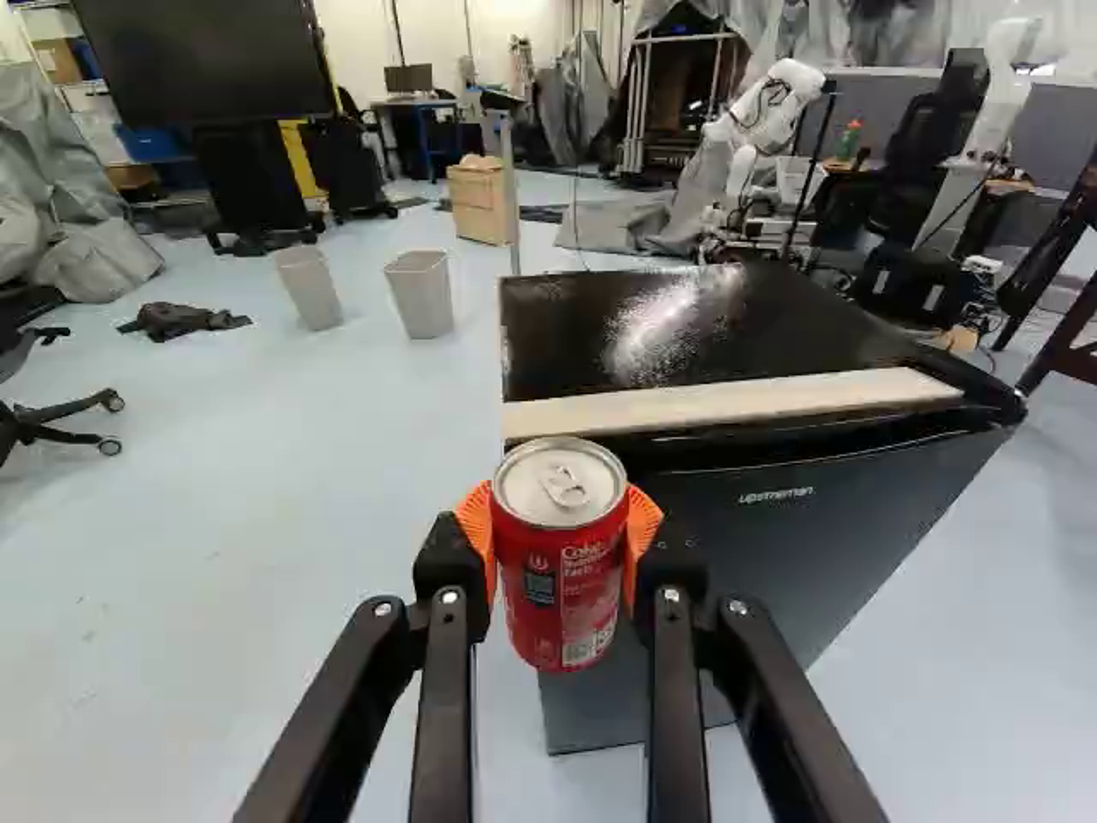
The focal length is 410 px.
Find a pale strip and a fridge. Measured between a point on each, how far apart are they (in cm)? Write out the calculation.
Pale strip: pixel (739, 405), depth ≈ 37.4 cm
Fridge: pixel (772, 534), depth ≈ 41.1 cm
Gap across the image ≈ 13.6 cm
Depth gap = 41.1 - 37.4 = 3.7 cm
Straight-line distance = √(gap across the image² + depth gap²) = √(13.6² + 3.7²) = 14.1 cm
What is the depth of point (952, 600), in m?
1.05
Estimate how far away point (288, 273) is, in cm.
214.3
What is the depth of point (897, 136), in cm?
201.1
